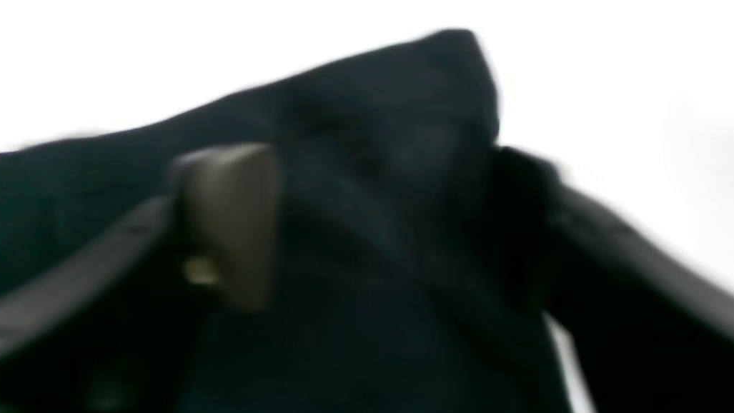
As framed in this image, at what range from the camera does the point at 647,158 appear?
11.5 cm

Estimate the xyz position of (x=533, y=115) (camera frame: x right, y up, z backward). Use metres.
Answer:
(0.052, 0.029, -0.120)

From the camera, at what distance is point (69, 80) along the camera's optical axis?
157 millimetres

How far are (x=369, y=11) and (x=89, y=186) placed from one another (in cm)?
10.6

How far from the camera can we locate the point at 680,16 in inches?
4.37

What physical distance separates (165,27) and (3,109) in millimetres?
82

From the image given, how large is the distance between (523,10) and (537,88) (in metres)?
0.025

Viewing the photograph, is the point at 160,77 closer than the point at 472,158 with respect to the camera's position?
No

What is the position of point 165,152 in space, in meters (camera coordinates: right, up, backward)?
(-0.062, 0.017, -0.122)

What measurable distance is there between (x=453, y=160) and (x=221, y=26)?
0.327 ft

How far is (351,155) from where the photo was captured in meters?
0.109

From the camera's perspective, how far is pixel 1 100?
0.538 ft

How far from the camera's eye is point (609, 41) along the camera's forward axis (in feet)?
0.378

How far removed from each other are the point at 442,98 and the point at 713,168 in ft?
0.275

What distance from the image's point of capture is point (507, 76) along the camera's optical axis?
0.121m

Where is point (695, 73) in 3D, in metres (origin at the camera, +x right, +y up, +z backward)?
(0.098, 0.039, -0.111)

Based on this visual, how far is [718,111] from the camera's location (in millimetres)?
110

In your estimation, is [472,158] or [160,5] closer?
[472,158]

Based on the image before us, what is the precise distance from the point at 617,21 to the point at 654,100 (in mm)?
27

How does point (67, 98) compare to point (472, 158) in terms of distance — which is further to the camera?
point (67, 98)

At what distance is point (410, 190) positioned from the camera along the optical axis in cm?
10.6
